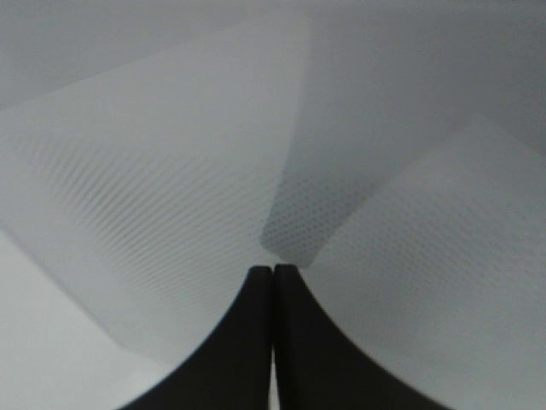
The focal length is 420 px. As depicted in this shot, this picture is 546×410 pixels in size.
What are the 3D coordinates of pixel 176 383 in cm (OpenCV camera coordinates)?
(-1.5, 3.0, 6.5)

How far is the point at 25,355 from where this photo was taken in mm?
305

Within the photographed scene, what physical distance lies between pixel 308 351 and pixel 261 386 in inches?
0.53

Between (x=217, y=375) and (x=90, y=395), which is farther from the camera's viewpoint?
(x=90, y=395)

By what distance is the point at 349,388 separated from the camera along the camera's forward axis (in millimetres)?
63

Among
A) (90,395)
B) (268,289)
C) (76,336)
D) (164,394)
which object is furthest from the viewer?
(76,336)

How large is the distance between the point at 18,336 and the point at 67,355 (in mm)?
47

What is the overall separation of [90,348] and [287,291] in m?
0.258

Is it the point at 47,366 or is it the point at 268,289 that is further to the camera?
the point at 47,366

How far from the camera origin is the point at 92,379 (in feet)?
0.941

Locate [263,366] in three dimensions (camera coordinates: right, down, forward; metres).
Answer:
(-0.001, 0.031, 0.072)

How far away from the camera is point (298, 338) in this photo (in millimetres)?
80

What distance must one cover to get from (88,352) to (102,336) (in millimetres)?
14

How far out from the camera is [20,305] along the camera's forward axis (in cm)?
33.3

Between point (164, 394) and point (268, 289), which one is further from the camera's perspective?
point (268, 289)

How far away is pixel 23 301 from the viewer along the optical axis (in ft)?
1.096

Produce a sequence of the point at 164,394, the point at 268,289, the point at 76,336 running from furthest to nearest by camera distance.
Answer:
the point at 76,336 → the point at 268,289 → the point at 164,394

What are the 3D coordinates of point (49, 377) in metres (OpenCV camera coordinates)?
(-0.153, 0.131, 0.292)

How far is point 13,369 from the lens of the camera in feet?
0.982

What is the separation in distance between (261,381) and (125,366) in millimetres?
260

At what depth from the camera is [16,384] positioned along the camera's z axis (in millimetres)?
292

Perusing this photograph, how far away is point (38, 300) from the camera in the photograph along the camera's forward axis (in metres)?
0.333
